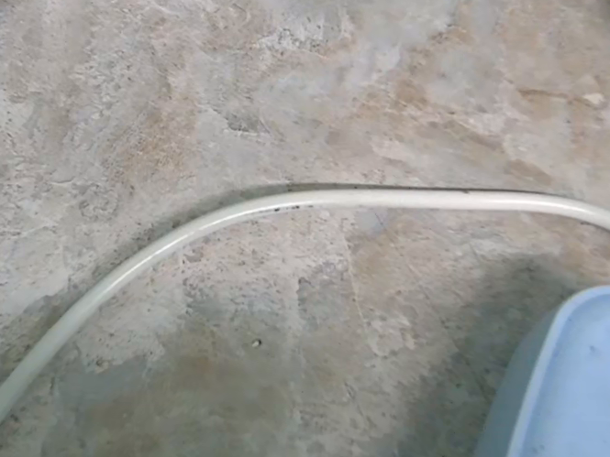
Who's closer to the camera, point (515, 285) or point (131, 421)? point (131, 421)
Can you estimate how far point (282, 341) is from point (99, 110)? about 10.3 cm
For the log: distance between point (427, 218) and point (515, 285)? about 3.2 cm
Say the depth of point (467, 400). about 18.3 cm
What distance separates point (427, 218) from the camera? about 20.9 cm
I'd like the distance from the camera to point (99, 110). about 21.6 cm
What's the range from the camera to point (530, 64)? about 25.1 cm
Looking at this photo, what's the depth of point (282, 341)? about 18.2 cm
